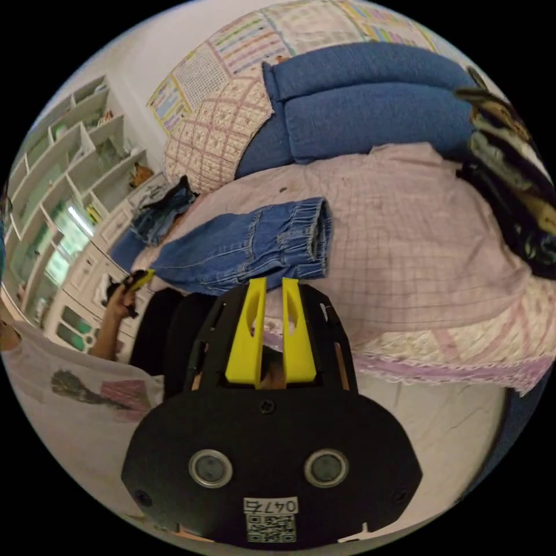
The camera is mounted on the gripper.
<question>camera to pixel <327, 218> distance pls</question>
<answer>45.1 centimeters</answer>
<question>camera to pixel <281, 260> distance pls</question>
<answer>37.3 centimeters</answer>
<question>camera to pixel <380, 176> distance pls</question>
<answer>54.3 centimeters</answer>
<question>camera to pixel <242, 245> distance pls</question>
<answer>46.0 centimeters</answer>
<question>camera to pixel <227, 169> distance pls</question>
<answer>114.3 centimeters</answer>
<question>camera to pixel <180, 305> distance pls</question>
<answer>51.8 centimeters</answer>
